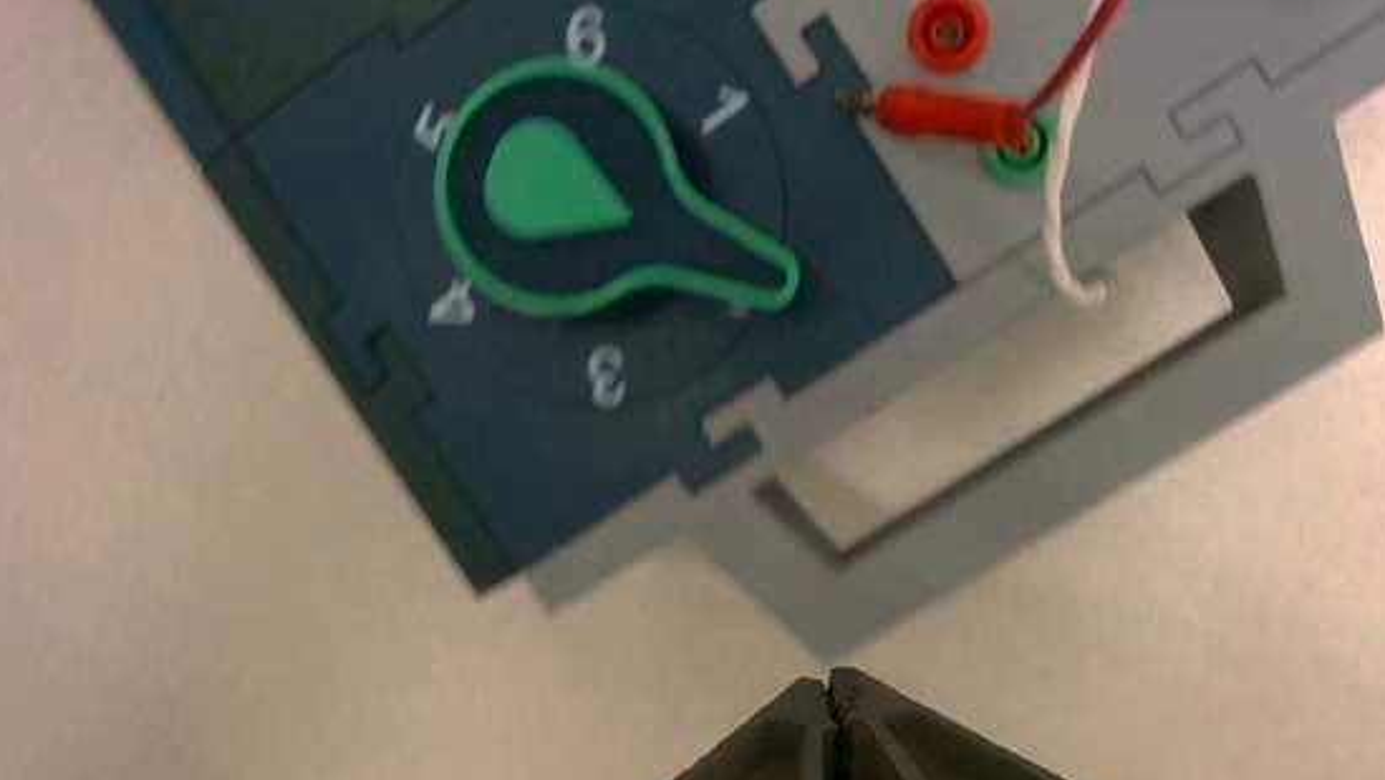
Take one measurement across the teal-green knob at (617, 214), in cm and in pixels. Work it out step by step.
Physical size ~ 3.7 cm
Edge pixels: (614, 72), (619, 300)
Size in pixels = sqrt((619 - 614)**2 + (300 - 72)**2) = 228 px
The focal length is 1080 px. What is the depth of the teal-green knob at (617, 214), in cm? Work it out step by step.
Depth = focal length * physical size / size in pixels = 1080 * 3.7 / 228 = 17.5 cm
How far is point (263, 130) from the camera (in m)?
0.201
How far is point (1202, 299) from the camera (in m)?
0.267
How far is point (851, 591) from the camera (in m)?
0.201
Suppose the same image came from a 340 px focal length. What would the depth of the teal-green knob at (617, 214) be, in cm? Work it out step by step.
Depth = focal length * physical size / size in pixels = 340 * 3.7 / 228 = 5.5 cm
